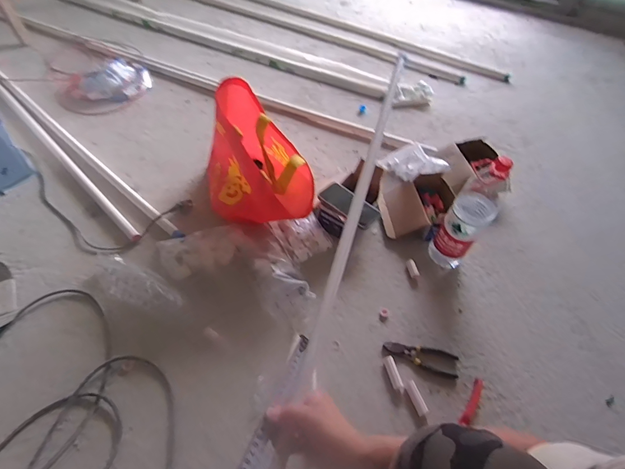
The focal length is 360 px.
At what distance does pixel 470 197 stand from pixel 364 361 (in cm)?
44.0

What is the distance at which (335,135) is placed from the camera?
50.12 inches

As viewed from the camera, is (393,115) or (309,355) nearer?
(309,355)

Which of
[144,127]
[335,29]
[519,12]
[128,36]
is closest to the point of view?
[144,127]

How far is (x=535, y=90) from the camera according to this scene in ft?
5.103

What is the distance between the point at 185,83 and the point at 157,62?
0.610 ft

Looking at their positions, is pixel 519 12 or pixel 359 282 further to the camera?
pixel 519 12

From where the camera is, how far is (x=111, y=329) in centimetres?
76.4

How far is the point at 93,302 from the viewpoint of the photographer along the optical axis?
0.793 meters

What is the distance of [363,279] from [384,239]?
0.150 m

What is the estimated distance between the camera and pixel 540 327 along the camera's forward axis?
88.0cm

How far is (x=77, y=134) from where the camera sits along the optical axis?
3.791 ft

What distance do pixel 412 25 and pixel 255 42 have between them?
881 millimetres

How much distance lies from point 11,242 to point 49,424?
1.617 ft

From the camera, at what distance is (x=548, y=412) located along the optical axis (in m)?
0.750

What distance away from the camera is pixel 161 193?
104.4cm

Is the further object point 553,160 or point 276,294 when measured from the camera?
point 553,160

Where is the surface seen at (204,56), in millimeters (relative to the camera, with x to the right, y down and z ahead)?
(-467, -767, 1545)

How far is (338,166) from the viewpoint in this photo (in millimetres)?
1174

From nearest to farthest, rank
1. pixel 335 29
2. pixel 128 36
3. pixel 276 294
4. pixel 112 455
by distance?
pixel 112 455
pixel 276 294
pixel 128 36
pixel 335 29

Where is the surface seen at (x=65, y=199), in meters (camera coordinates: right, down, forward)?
(-0.690, -0.096, 0.992)

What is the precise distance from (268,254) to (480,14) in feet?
6.857

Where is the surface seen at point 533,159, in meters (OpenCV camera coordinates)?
(0.770, -0.260, 1.283)
